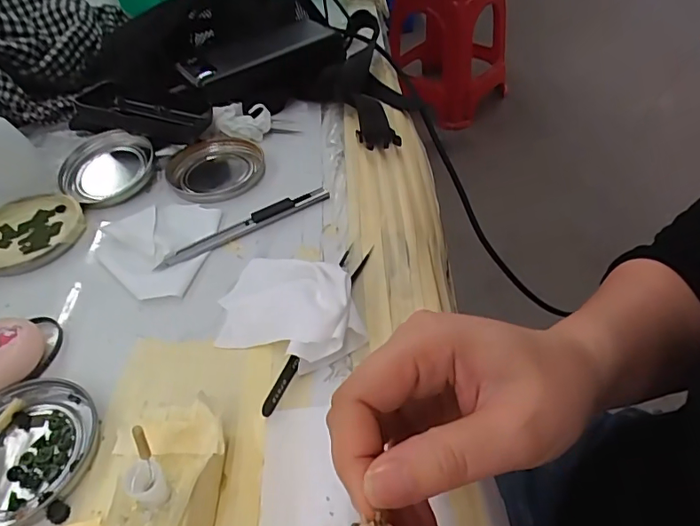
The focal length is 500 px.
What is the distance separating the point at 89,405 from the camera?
27.7cm

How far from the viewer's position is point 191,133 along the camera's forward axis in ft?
1.381

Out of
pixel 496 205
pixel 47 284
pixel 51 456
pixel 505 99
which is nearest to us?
pixel 51 456

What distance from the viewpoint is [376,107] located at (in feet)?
1.359

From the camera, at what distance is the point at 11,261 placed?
1.195 ft

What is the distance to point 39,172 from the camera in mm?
414

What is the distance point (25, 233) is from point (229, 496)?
0.273 m

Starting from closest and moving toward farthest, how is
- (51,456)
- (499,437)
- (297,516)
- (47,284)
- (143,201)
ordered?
1. (499,437)
2. (297,516)
3. (51,456)
4. (47,284)
5. (143,201)

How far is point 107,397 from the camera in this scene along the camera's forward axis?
0.279 m

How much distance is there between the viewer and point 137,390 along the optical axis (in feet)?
0.914

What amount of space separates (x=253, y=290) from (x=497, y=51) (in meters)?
2.126

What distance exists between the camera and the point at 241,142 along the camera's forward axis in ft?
1.441

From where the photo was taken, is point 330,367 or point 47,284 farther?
point 47,284

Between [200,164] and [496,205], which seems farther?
[496,205]

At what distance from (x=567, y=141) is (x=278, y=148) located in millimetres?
1422

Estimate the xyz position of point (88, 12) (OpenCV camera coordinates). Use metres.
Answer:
(-0.276, -0.264, 0.537)

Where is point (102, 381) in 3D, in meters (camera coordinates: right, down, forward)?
(-0.139, 0.067, 0.287)

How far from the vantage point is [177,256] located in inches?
13.73

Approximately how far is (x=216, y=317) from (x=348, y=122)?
22.6 centimetres

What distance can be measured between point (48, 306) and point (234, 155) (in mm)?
190

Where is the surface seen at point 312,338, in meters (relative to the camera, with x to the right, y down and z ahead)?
(-0.020, 0.042, 0.275)

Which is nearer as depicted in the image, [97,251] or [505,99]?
[97,251]

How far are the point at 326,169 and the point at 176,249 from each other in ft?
0.451
